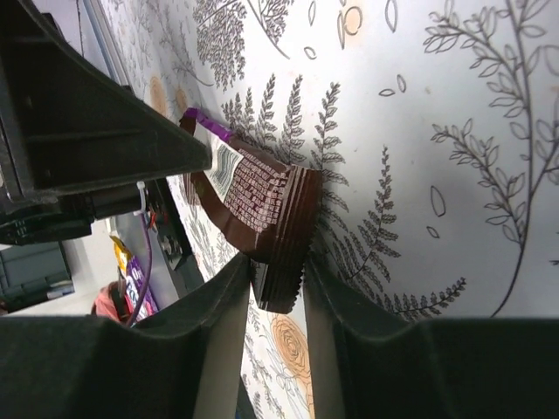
Tell me the distance from the viewpoint to the spot at pixel (488, 242). -> 3.3 inches or so.
Report the depth difference of the spot at pixel (111, 268) with respect to the spot at pixel (171, 285). -> Something like 65.9 inches.
How far is the spot at pixel (427, 314) from where the picture was taken? -> The spot at pixel (427, 314) sits about 4.2 inches away.
how far away is the spot at pixel (281, 271) from the camera in this shot -> It's 5.5 inches away.
